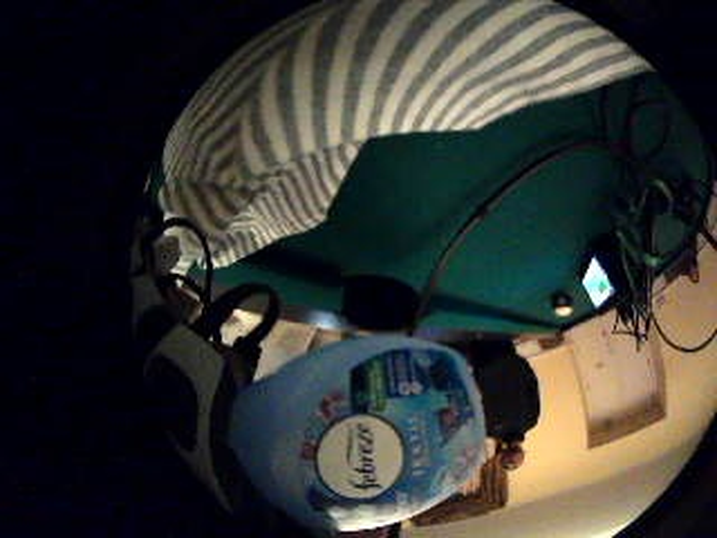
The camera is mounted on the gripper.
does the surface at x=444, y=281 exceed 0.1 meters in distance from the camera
yes

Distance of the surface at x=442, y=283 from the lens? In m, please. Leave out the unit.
0.258

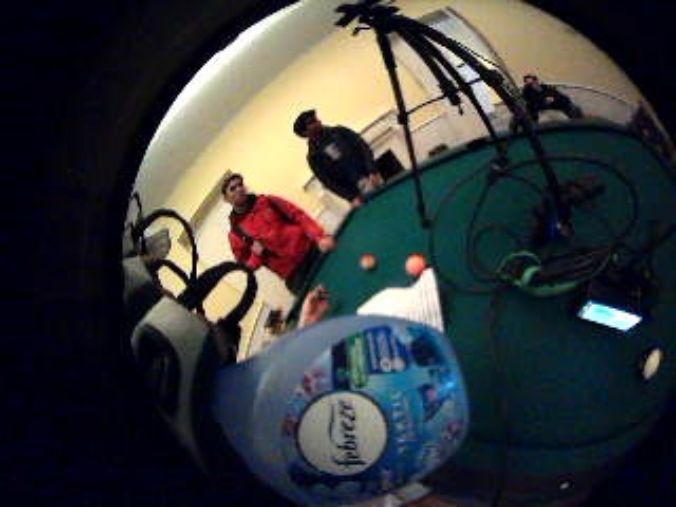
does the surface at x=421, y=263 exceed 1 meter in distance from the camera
no

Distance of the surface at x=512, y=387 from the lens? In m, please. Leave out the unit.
0.186

